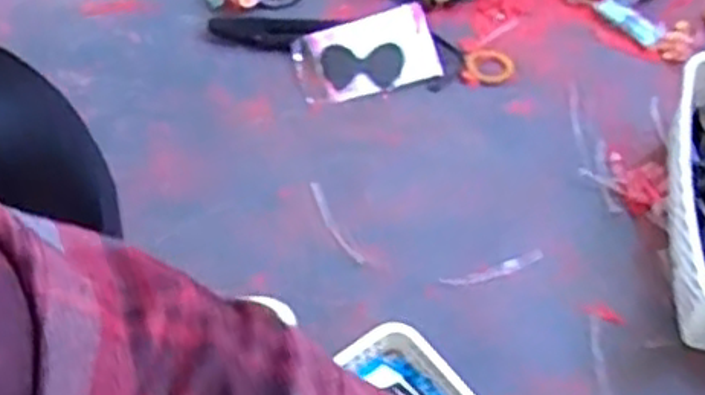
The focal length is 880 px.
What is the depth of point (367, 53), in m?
0.95
